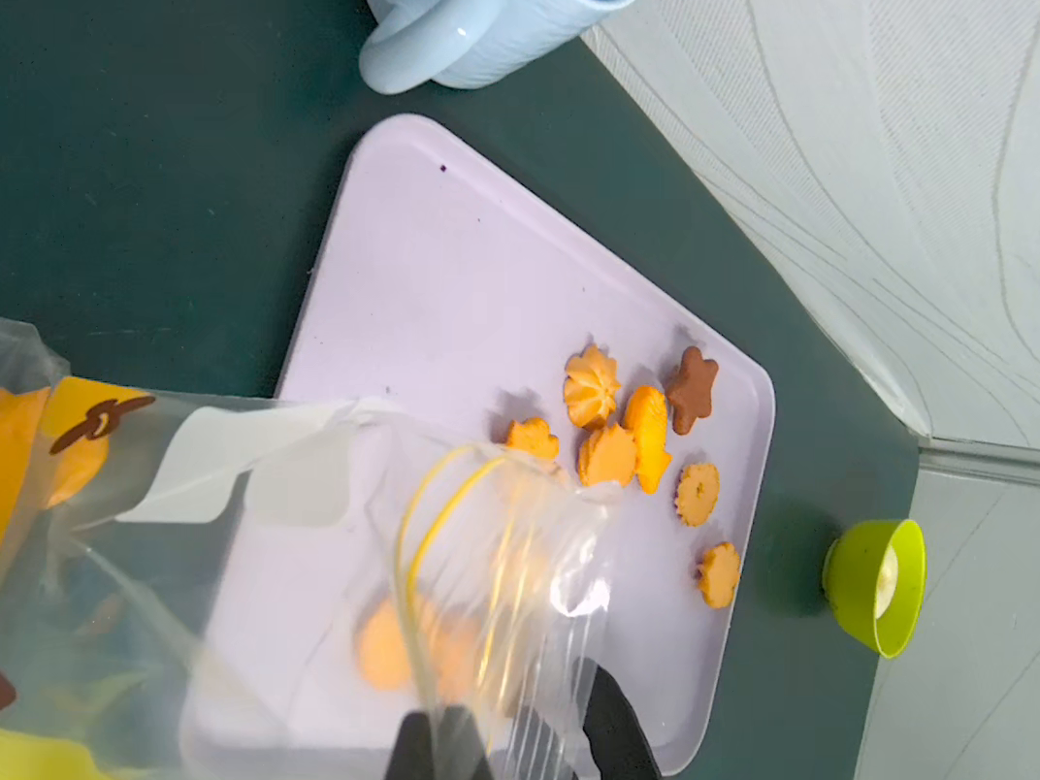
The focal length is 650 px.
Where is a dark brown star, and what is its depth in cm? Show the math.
Position in the image: (691, 390)
Edges: (683, 434), (697, 348)
Apparent span = √((697 − 683)² + (434 − 348)²) = 87 px
Physical span ≈ 5.1 cm
Depth = focal length × physical span ÷ apparent span = 650 × 5.1 ÷ 87 = 38.1 cm
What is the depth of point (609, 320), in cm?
37.7
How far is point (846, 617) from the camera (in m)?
0.56
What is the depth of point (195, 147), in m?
0.24
